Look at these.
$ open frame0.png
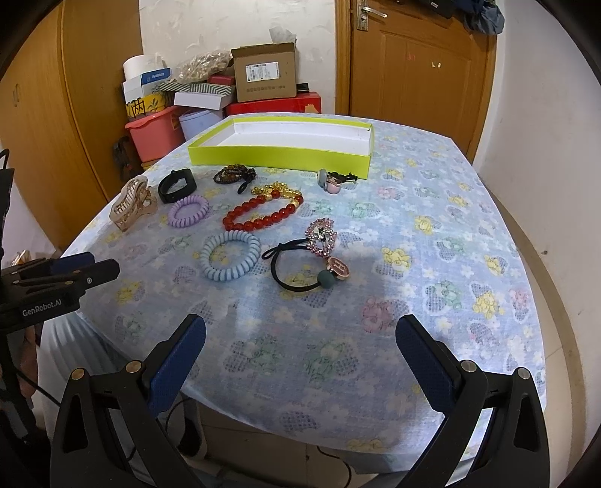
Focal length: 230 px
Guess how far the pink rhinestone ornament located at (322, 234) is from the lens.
20.2cm
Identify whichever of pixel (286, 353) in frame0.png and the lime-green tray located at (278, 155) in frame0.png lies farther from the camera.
The lime-green tray located at (278, 155) in frame0.png
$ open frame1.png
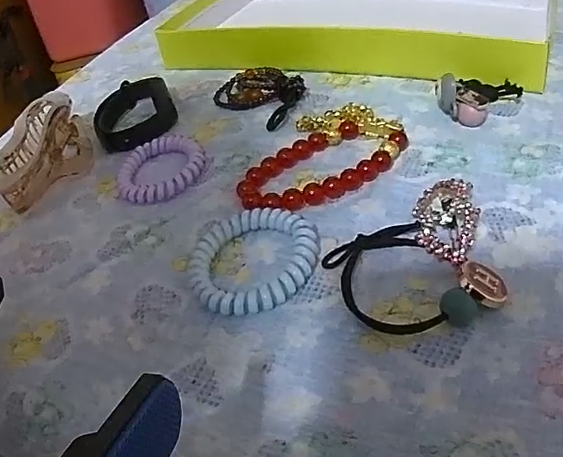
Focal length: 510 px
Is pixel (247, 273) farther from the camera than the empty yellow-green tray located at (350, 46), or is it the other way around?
The empty yellow-green tray located at (350, 46)
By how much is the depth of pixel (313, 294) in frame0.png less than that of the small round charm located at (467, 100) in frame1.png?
7.4cm
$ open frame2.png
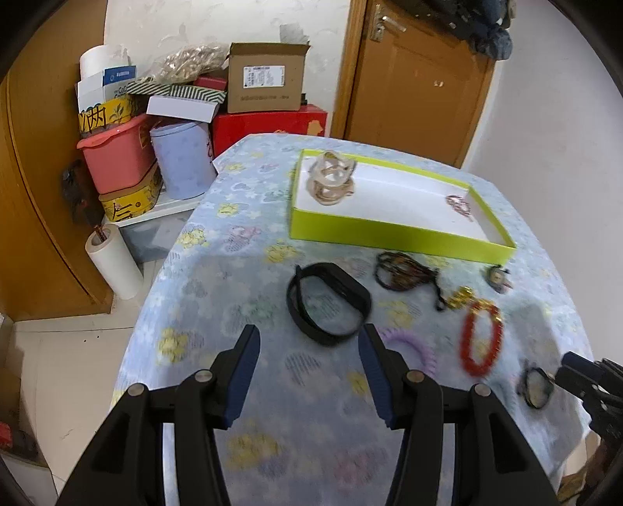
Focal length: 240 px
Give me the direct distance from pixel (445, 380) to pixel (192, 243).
24.2cm
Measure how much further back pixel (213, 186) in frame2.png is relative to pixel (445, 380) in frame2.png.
13.2cm
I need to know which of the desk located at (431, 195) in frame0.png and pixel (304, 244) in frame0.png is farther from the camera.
The desk located at (431, 195) in frame0.png
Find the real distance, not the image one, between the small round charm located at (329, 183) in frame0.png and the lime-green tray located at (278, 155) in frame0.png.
8.7cm
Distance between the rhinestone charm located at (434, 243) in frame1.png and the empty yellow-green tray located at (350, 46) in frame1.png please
15.7cm
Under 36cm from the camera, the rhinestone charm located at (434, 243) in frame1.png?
Yes
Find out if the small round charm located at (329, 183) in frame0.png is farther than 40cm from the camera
No
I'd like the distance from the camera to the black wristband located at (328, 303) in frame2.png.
17.9cm
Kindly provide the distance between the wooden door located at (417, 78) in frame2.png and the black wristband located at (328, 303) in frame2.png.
113.8cm
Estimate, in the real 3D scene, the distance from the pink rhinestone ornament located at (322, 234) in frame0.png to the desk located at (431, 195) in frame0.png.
16.3cm
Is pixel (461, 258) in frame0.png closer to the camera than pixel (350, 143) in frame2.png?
Yes
